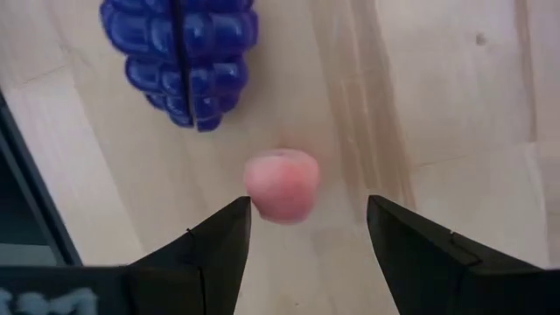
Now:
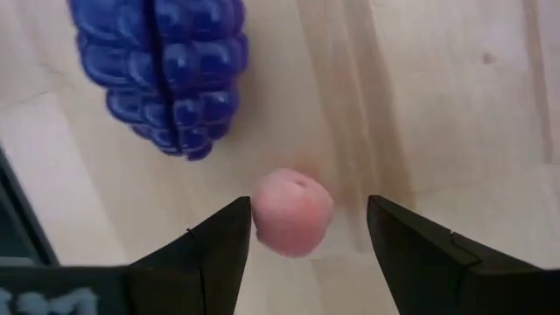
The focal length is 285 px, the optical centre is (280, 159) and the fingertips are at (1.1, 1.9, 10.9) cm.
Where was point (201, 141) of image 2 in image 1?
[212, 112]
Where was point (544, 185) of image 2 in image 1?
[529, 157]
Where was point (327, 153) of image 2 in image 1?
[329, 128]
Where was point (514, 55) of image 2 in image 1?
[504, 37]
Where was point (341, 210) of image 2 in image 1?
[340, 184]
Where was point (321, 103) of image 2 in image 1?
[324, 80]
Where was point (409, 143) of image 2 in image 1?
[405, 121]
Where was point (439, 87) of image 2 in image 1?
[435, 67]
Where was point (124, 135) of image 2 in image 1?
[139, 107]
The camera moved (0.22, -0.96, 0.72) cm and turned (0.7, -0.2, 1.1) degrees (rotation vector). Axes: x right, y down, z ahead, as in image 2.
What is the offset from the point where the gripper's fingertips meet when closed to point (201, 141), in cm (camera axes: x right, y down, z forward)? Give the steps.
Match in image 1: (212, 112)
Lens distortion: small
With the camera's turn undone = (212, 112) rotated by (-0.7, 0.2, -1.1) degrees = (212, 117)
Parallax in y = 117 - 141 = -24 px
Pixels from centre = 117 - 159 = -42 px
Depth = (focal length · move down - pixels from centre · move ahead) / parallax = (285 · (-0.96) - (-42) · 0.72) / (-24) = (-273.6 - (-30.24)) / (-24) = -243.36 / (-24) = 10.1 cm
Right of the camera = (x - centre x) · depth / focal length = (201 - 280) · 10.1 / 285 = -2.8 cm
Down from the camera = (y - centre y) · depth / focal length = (141 - 159) · 10.1 / 285 = -0.6 cm
Offset = (right, down, depth) - fingertips = (-2.8, -0.6, 10.1) - (1.1, 1.9, 10.9) = (-3.9, -2.5, -0.8) cm
Would the fingertips close on that exact spot? no
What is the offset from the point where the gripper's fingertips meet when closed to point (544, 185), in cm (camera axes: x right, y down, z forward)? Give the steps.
Match in image 1: (529, 157)
Lens distortion: small
With the camera's turn undone = (529, 157) rotated by (-0.7, 0.2, -1.1) degrees = (531, 156)
Parallax in y = 156 - 185 = -29 px
Pixels from centre = 156 - 159 = -3 px
Depth = (focal length · move down - pixels from centre · move ahead) / parallax = (285 · (-0.96) - (-3) · 0.72) / (-29) = (-273.6 - (-2.16)) / (-29) = -271.44 / (-29) = 9.4 cm
Right of the camera = (x - centre x) · depth / focal length = (544 - 280) · 9.4 / 285 = 8.7 cm
Down from the camera = (y - centre y) · depth / focal length = (185 - 159) · 9.4 / 285 = 0.9 cm
Offset = (right, down, depth) - fingertips = (8.7, 0.9, 9.4) - (1.1, 1.9, 10.9) = (7.6, -1.0, -1.5) cm
Would the fingertips close on that exact spot? no
